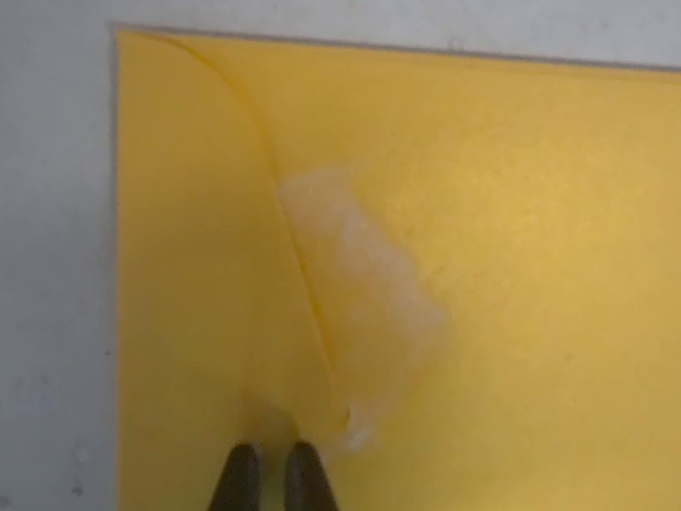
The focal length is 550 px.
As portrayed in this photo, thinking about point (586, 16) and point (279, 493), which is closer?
point (586, 16)

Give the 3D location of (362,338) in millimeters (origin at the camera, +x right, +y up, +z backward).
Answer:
(3, -12, -96)

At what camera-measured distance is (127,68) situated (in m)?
0.076

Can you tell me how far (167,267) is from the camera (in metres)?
0.087

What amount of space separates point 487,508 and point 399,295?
0.043 m

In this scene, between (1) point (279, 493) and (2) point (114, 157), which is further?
(1) point (279, 493)

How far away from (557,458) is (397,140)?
62 mm

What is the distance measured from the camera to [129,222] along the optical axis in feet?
0.276

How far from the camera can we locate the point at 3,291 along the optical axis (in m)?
0.086

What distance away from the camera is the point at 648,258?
9.7 centimetres

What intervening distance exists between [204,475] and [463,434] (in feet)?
0.149

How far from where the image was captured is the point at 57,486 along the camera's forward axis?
0.329 ft

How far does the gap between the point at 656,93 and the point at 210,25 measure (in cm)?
6.8

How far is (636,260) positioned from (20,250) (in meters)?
0.099

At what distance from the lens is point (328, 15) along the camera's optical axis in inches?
3.02

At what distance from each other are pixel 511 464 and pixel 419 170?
0.175ft

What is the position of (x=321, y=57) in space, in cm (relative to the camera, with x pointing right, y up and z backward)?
(-0.3, 2.7, -7.8)

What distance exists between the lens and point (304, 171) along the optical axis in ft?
0.276

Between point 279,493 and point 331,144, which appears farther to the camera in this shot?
point 279,493

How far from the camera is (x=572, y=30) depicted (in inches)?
3.24

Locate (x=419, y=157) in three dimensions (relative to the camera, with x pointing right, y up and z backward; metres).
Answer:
(0.012, 0.015, -0.086)
